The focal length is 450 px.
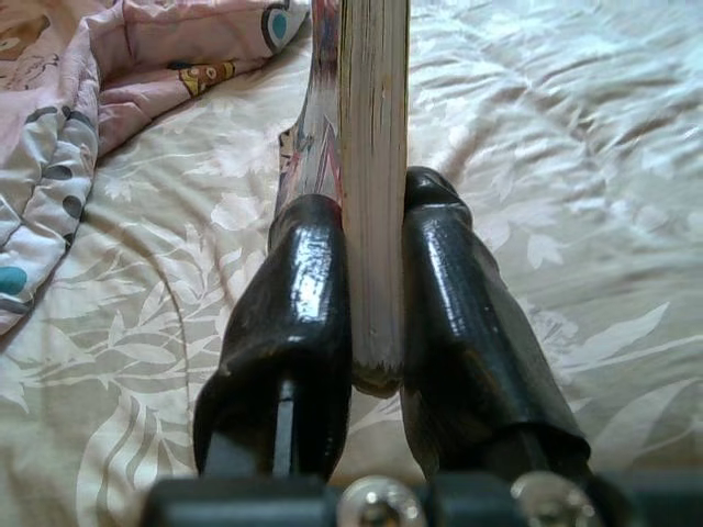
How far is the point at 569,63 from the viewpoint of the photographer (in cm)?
46.1

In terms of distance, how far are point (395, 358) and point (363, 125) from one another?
0.126 ft

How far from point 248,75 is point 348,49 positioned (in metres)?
0.533

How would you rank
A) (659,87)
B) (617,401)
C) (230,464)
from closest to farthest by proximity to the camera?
(230,464), (617,401), (659,87)

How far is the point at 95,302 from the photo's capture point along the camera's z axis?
1.079 feet

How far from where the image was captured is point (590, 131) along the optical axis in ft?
1.250

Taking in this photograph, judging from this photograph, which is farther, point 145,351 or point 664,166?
point 664,166

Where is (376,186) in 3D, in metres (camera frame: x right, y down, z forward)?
(0.005, -0.013, 0.072)

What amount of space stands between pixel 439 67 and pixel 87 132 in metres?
0.378

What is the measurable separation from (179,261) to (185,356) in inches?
3.57

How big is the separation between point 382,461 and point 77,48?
48.7 centimetres

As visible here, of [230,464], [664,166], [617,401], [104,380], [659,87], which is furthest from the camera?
[659,87]

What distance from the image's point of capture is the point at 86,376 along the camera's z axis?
0.286m

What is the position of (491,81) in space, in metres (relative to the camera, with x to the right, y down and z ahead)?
(0.152, -0.191, 0.460)

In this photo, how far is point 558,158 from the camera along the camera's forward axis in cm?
36.3

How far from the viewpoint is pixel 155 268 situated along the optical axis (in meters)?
0.344

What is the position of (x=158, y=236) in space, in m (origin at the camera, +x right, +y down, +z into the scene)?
(-0.158, -0.022, 0.370)

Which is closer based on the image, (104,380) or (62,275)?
(104,380)

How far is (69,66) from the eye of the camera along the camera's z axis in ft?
1.425

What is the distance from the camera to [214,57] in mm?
537

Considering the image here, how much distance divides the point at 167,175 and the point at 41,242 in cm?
12.2

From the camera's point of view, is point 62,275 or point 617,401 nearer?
point 617,401

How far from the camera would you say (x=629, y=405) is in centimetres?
23.2
